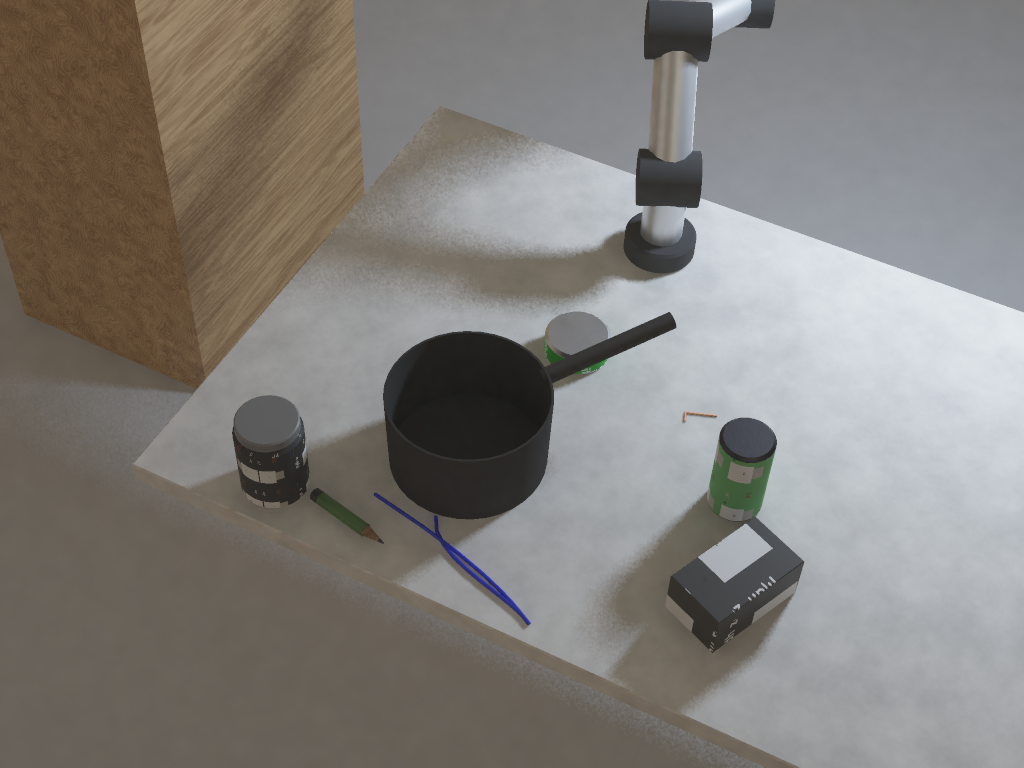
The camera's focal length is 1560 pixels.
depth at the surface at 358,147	309 cm.
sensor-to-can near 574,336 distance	199 cm.
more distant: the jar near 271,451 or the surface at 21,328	The surface at 21,328.
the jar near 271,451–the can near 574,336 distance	44 cm.
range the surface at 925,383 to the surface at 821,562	33 cm.
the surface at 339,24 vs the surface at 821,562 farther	The surface at 339,24.
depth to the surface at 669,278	212 cm.
